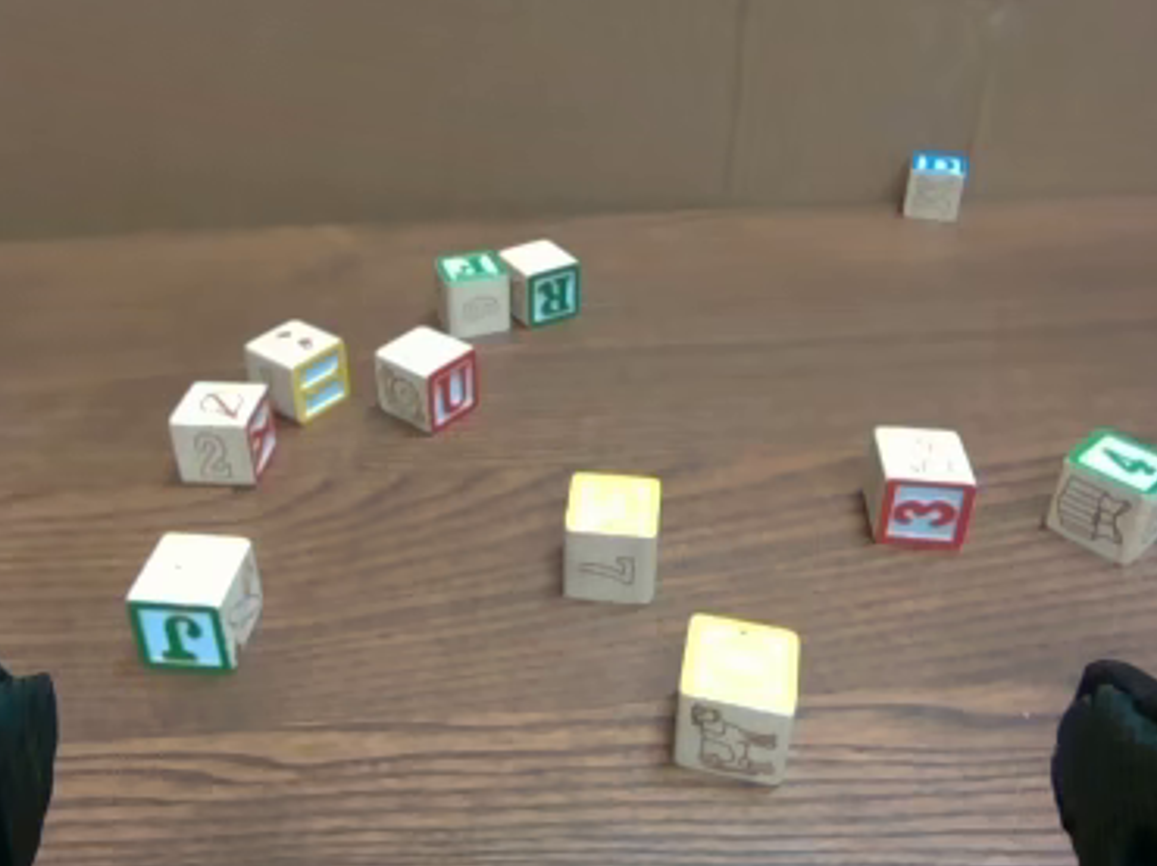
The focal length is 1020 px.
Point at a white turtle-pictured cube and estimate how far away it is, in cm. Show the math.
Pixel: (195, 592)
Edge pixels: (195, 536), (195, 670)
Size in the image = 670 − 536 = 134 px
True size ≈ 4.1 cm
Distance = focal length × true size ÷ size in the image = 1020 × 4.1 ÷ 134 = 31.2 cm
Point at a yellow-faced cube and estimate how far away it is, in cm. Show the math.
Pixel: (739, 670)
Edge pixels: (725, 775), (749, 624)
Size in the image = √((749 − 725)² + (775 − 624)²) = 153 px
True size ≈ 4.1 cm
Distance = focal length × true size ÷ size in the image = 1020 × 4.1 ÷ 153 = 27.3 cm
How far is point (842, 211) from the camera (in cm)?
61.9
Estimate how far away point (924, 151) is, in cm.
61.7
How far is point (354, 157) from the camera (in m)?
0.620
